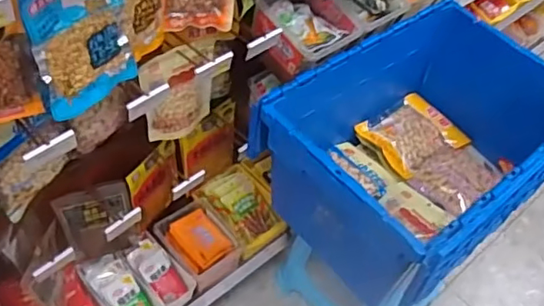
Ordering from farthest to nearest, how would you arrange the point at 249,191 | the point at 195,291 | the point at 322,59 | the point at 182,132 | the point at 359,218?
the point at 249,191 → the point at 195,291 → the point at 182,132 → the point at 322,59 → the point at 359,218

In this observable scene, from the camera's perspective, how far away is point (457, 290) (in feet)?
5.242

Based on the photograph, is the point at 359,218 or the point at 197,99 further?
the point at 197,99

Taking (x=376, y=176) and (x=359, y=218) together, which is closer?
(x=359, y=218)

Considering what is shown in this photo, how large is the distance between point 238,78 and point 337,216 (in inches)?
18.44

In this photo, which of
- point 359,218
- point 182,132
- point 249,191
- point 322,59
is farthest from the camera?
point 249,191

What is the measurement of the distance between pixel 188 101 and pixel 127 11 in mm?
309

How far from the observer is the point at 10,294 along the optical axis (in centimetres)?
116.8

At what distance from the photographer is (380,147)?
50.33 inches

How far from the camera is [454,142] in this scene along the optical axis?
129.7cm

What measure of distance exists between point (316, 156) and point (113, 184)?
1.573 ft

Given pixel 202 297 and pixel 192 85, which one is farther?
pixel 202 297

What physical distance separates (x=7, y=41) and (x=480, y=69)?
37.97 inches

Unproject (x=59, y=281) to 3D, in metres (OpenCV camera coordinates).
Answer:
(-0.430, 0.259, 1.136)

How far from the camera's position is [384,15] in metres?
1.230

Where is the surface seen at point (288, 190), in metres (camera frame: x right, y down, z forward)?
(0.034, 0.075, 1.126)

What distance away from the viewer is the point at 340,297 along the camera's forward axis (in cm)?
143.7

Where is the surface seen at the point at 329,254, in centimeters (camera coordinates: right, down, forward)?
(11.8, 20.8, 115.1)

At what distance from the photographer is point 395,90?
51.37 inches

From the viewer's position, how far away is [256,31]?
1.150 m

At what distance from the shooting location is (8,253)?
109.4 cm

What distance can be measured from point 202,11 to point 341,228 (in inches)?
18.45

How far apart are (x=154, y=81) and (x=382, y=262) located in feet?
1.776
